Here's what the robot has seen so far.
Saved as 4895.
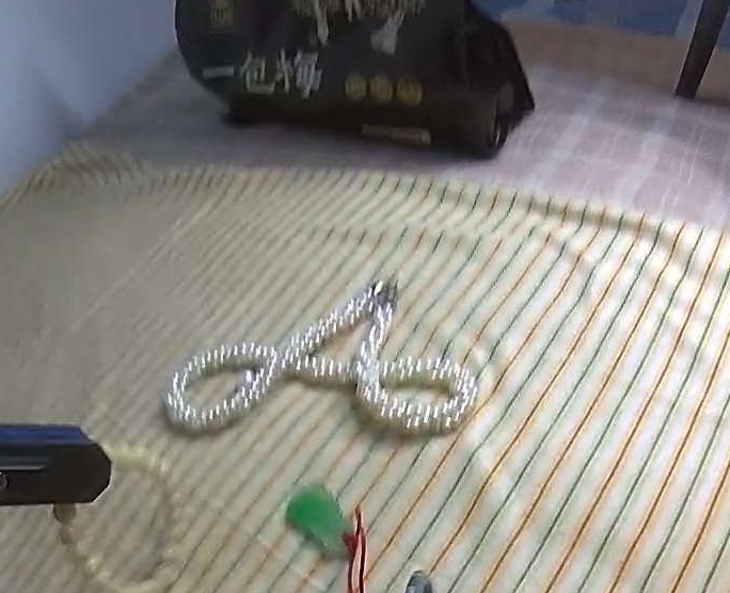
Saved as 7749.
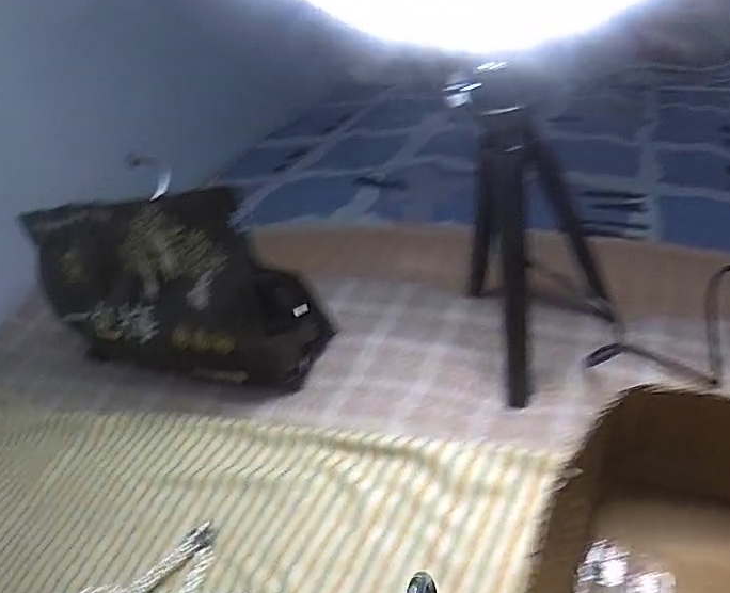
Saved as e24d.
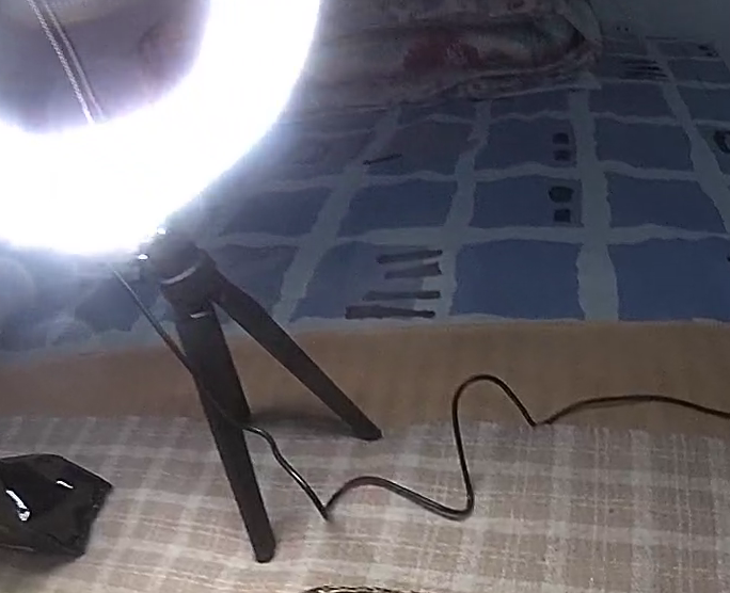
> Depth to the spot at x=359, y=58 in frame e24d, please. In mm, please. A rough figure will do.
Roughly 1014 millimetres from the viewpoint.
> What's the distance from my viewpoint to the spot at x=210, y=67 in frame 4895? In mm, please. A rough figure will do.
The depth is 458 millimetres.
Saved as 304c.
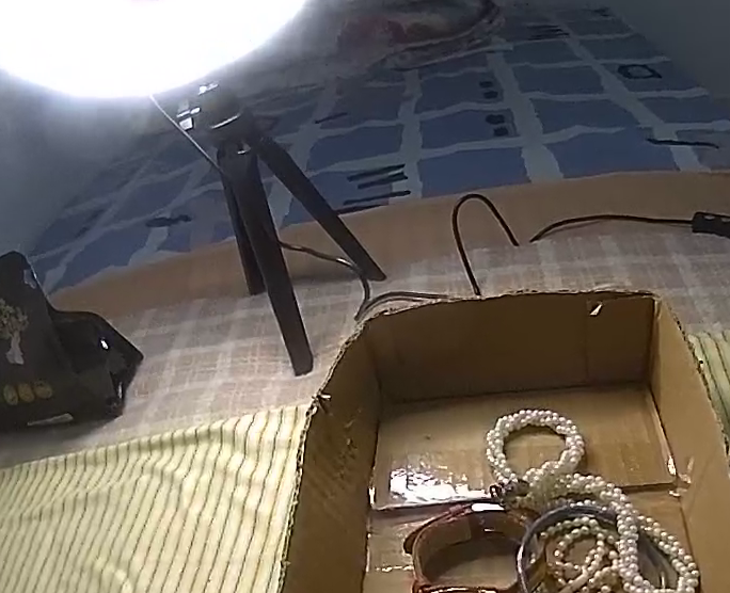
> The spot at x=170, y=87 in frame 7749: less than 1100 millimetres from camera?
yes
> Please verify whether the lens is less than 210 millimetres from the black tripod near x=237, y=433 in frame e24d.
no
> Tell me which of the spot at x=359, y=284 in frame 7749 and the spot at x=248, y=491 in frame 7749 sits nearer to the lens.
I'd say the spot at x=248, y=491 in frame 7749.
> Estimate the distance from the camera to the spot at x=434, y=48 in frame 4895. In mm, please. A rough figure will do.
Somewhere near 341 millimetres.
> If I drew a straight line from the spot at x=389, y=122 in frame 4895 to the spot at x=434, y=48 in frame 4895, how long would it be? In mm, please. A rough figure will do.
approx 64 millimetres
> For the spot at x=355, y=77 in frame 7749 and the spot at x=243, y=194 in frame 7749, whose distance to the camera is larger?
The spot at x=355, y=77 in frame 7749 lies farther out.
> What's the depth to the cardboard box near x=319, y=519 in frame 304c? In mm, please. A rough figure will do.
That's 271 millimetres.
